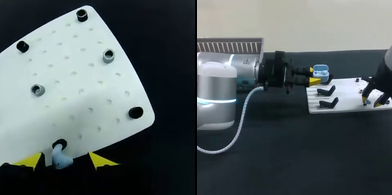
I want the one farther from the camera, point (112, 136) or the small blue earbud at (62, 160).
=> point (112, 136)
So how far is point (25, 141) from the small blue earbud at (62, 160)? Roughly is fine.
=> approximately 61 mm
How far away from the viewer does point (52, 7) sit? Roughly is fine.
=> approximately 154 mm
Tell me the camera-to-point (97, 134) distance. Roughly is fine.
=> approximately 129 mm
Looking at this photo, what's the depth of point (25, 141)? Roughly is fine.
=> approximately 128 mm
